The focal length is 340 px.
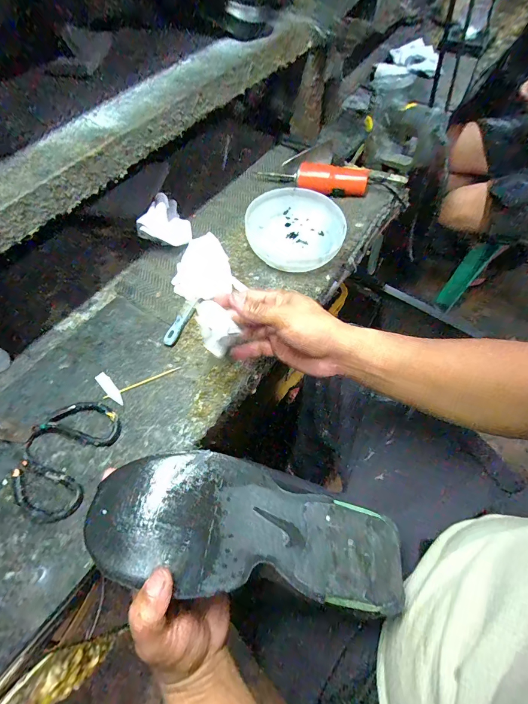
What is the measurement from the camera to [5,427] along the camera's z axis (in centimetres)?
40.9

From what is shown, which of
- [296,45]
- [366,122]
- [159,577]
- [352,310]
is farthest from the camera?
[352,310]

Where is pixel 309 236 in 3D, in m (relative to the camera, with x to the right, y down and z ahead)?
(0.074, -0.188, 0.544)

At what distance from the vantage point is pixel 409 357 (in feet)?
1.13

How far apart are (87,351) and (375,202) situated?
53.4cm

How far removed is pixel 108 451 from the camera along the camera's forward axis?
39.8 centimetres

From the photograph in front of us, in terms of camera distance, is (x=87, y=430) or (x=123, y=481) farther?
(x=87, y=430)

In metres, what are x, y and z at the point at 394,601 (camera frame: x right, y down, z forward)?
(0.112, 0.213, 0.287)

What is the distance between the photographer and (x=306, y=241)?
0.54m

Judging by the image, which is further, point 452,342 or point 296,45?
point 296,45

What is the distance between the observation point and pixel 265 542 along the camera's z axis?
0.900ft

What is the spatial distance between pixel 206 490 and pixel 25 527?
0.783ft

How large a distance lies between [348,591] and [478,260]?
890mm

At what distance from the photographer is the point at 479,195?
85.3 centimetres

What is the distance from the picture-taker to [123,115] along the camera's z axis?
0.40 metres

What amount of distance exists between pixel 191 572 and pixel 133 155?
0.44 meters

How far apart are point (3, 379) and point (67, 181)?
10.77 inches

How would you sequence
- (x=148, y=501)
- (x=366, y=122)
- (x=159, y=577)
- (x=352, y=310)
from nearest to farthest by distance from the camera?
1. (x=159, y=577)
2. (x=148, y=501)
3. (x=366, y=122)
4. (x=352, y=310)

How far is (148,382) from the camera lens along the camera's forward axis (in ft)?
1.45

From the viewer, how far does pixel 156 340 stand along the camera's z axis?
0.48 metres

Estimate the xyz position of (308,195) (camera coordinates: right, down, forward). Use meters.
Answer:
(0.072, -0.252, 0.540)

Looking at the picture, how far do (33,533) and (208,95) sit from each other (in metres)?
0.58
